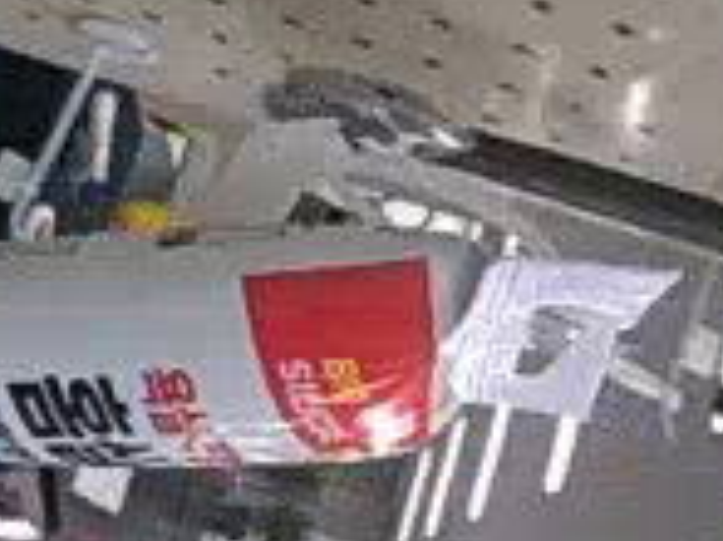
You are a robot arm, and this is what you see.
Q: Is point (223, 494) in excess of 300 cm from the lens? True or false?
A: True
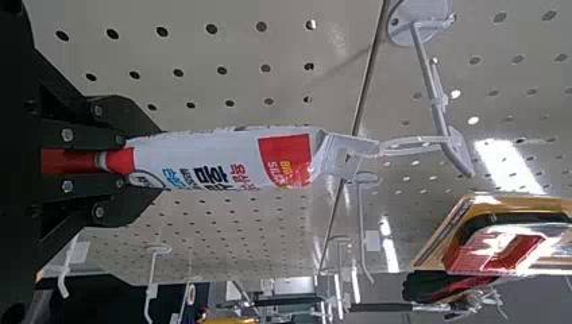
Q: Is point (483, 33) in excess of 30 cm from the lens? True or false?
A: False
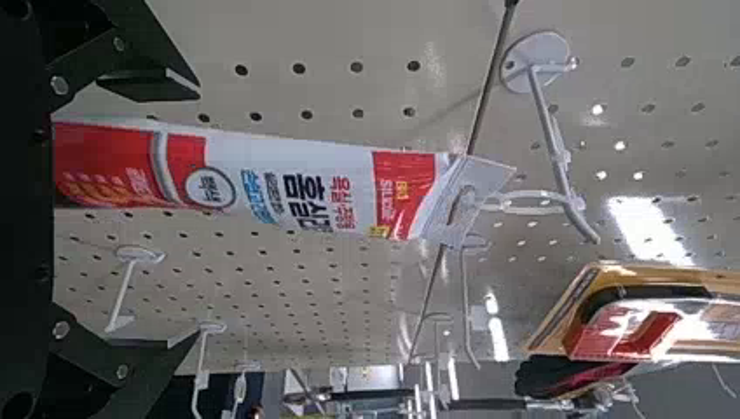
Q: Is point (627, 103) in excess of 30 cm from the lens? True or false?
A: False
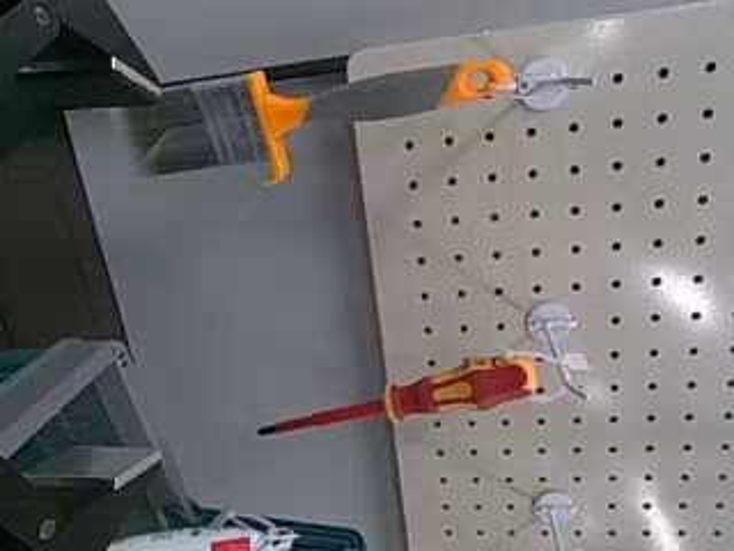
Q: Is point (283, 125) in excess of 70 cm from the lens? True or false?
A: False
